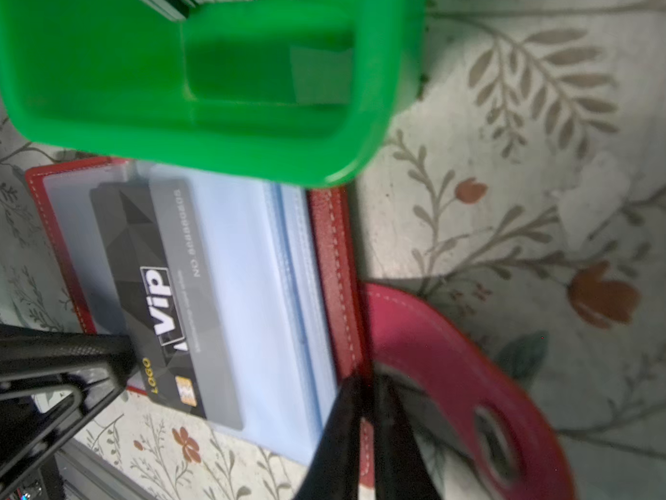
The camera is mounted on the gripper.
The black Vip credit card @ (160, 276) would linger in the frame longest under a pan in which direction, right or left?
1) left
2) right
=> 1) left
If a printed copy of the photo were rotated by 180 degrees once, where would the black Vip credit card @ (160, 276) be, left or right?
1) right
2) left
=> 1) right
